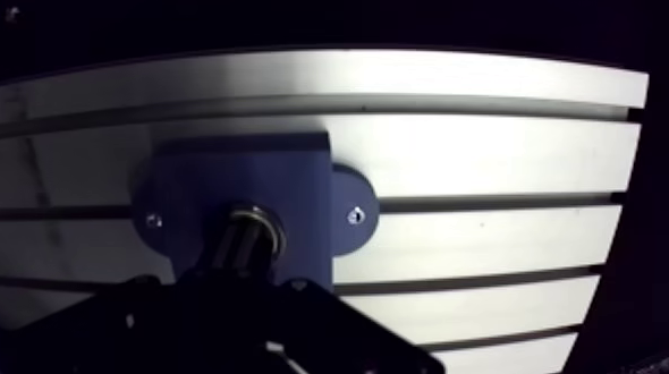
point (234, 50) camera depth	17.8 centimetres.
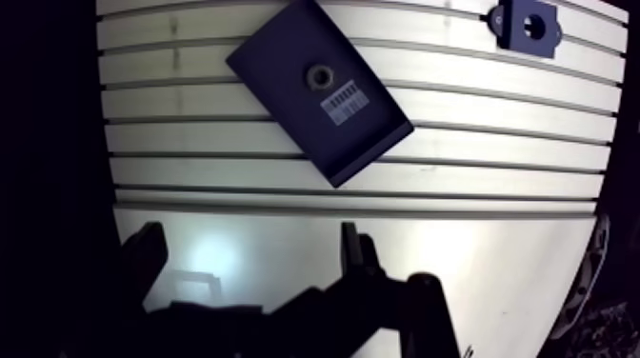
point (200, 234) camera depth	50.9 centimetres.
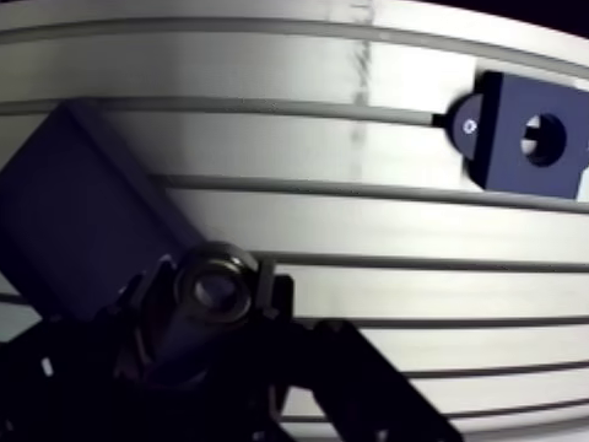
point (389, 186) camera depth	30.6 centimetres.
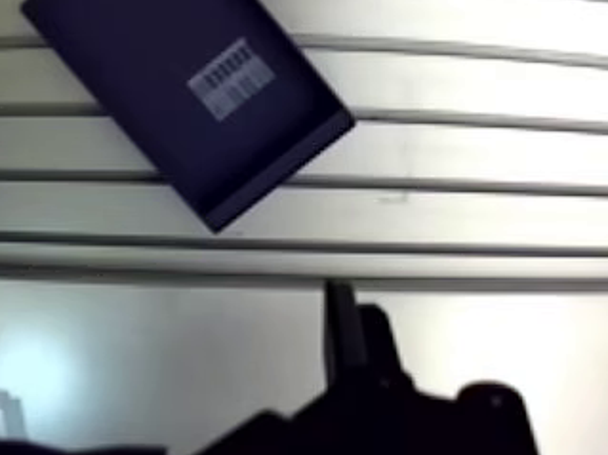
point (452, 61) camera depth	50.2 centimetres.
